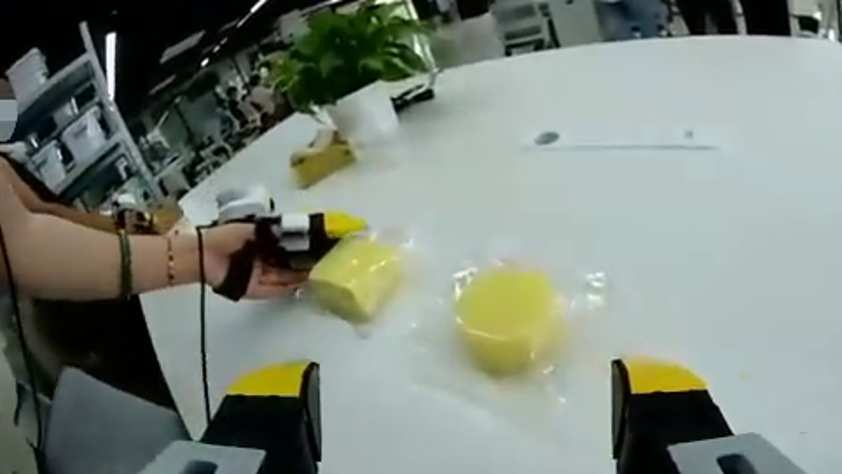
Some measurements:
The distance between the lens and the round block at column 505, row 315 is 25 cm.
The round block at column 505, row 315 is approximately 7 cm in width.
